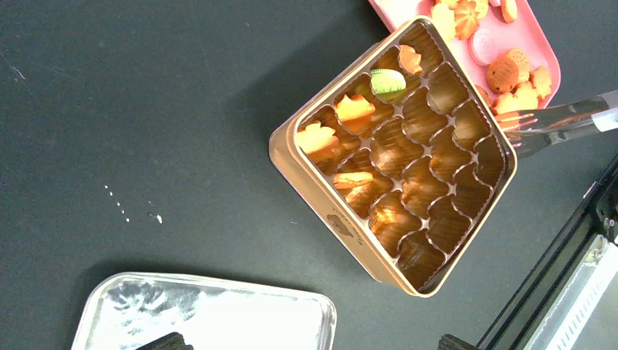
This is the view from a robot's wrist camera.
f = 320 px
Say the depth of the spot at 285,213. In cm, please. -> 26.8
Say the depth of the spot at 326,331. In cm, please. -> 27.4
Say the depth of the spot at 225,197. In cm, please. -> 24.8
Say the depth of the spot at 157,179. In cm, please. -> 22.9
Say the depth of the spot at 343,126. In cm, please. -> 24.6
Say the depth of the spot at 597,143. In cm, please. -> 48.2
